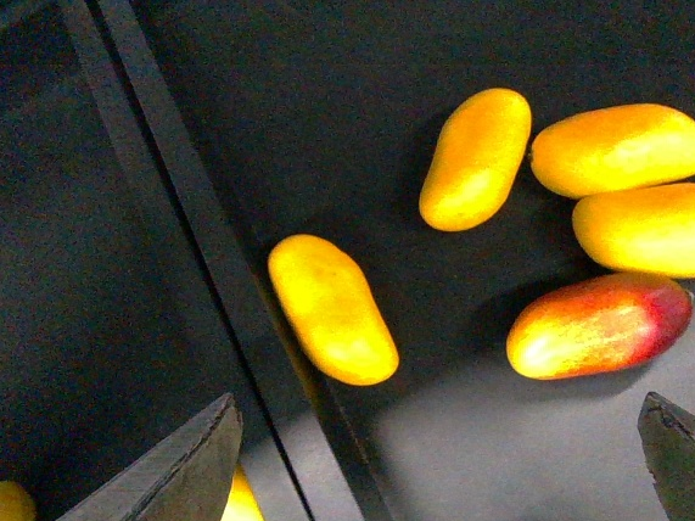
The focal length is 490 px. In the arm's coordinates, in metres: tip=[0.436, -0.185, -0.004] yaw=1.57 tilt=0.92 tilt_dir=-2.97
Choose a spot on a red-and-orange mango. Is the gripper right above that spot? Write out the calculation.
Red-and-orange mango: at (599, 324)
Where the gripper would land: (479, 465)
Error right in the image ≈ 0.077 m
Error up in the image ≈ 0.079 m
Image right, in the arm's axes = (cos(yaw), sin(yaw)) = (cos(1.57), sin(1.57)) = (0.001, 1.000)
Image up, in the arm's axes = (-sin(yaw), cos(yaw)) = (-1.000, 0.001)
Move = error right × image right + error up × image up = 0.077 × (0.001, 1.000) + 0.079 × (-1.000, 0.001) = (-0.079, 0.077) m
Target = tip + move = (0.436, -0.185) + (-0.079, 0.077) = (0.357, -0.108) m
Length of the move = √((-0.079)² + 0.077²) = 0.110 m
Lined up (within 0.02 m)? 0.110 ≥ 0.02, so no
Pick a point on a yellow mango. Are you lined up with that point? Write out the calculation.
Yellow mango: at (331, 308)
Where the gripper would land: (479, 465)
Error right in the image ≈ -0.091 m
Error up in the image ≈ 0.098 m
Image right, in the arm's axes = (cos(yaw), sin(yaw)) = (cos(1.57), sin(1.57)) = (0.001, 1.000)
Image up, in the arm's axes = (-sin(yaw), cos(yaw)) = (-1.000, 0.001)
Move = error right × image right + error up × image up = -0.091 × (0.001, 1.000) + 0.098 × (-1.000, 0.001) = (-0.098, -0.091) m
Target = tip + move = (0.436, -0.185) + (-0.098, -0.091) = (0.338, -0.276) m
Length of the move = √((-0.098)² + (-0.091)²) = 0.134 m
Lined up (within 0.02 m)? 0.134 ≥ 0.02, so no
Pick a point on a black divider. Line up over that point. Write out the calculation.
Black divider: at (208, 244)
Where the gripper would land: (479, 465)
Error right in the image ≈ -0.179 m
Error up in the image ≈ 0.144 m
Image right, in the arm's axes = (cos(yaw), sin(yaw)) = (cos(1.57), sin(1.57)) = (0.001, 1.000)
Image up, in the arm's axes = (-sin(yaw), cos(yaw)) = (-1.000, 0.001)
Move = error right × image right + error up × image up = -0.179 × (0.001, 1.000) + 0.144 × (-1.000, 0.001) = (-0.144, -0.179) m
Target = tip + move = (0.436, -0.185) + (-0.144, -0.179) = (0.292, -0.364) m
Length of the move = √((-0.144)² + (-0.179)²) = 0.230 m
Lined up before moving (within 0.02 m)? 0.230 ≥ 0.02, so no
